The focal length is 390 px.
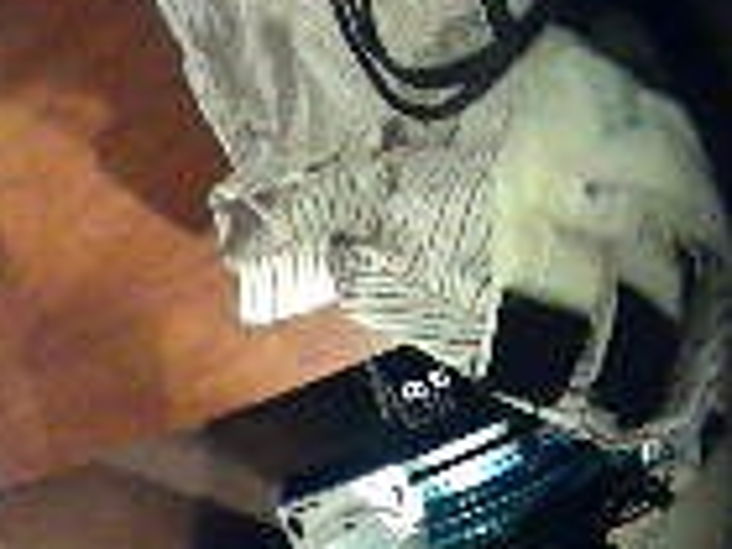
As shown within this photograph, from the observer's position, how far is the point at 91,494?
95.5 cm

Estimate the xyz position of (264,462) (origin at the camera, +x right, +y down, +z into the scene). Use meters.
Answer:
(-0.245, 0.525, 1.071)

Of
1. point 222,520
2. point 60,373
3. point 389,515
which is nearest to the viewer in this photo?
point 60,373

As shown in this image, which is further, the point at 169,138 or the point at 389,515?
the point at 389,515

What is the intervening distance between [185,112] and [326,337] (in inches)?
6.86

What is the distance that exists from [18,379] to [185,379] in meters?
0.151

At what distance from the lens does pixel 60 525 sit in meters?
0.941

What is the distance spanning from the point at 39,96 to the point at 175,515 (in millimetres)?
1274

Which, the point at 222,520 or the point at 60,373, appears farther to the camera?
the point at 222,520

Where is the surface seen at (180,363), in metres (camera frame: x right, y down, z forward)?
(-0.127, 0.062, 0.266)

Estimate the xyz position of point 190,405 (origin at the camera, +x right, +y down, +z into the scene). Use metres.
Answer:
(-0.122, 0.096, 0.273)

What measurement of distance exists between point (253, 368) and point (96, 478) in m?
1.135

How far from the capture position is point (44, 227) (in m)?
0.227

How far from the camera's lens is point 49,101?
0.221 meters

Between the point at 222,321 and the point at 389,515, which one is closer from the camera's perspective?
the point at 222,321

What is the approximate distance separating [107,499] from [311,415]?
0.745 meters

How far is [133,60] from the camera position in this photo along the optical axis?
0.775 feet

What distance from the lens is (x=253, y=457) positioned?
1.058 meters

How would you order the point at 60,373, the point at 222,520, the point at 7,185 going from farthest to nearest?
1. the point at 222,520
2. the point at 60,373
3. the point at 7,185

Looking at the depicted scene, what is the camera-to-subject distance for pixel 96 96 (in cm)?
23.1

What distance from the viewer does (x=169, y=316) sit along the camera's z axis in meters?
0.260

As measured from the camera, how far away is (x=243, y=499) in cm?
108.0

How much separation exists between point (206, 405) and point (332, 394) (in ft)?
2.687
